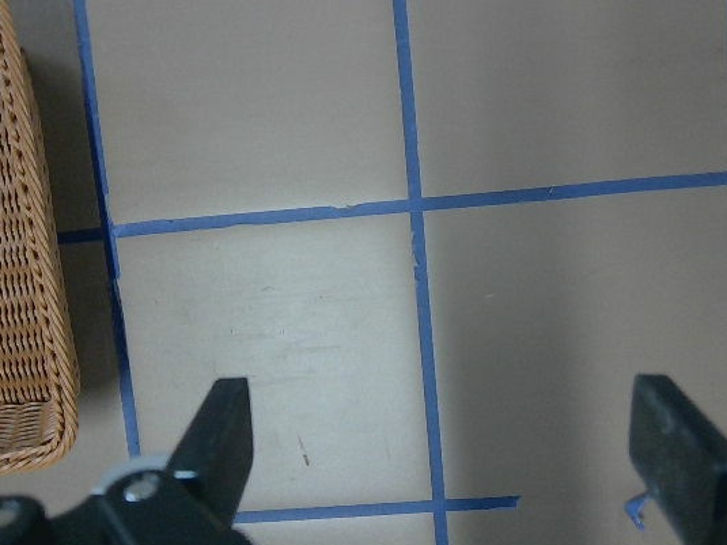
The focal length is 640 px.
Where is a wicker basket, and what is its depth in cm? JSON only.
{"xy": [12, 367], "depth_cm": 49.0}
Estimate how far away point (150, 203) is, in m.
0.485
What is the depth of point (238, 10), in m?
0.468
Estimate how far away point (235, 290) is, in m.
0.489
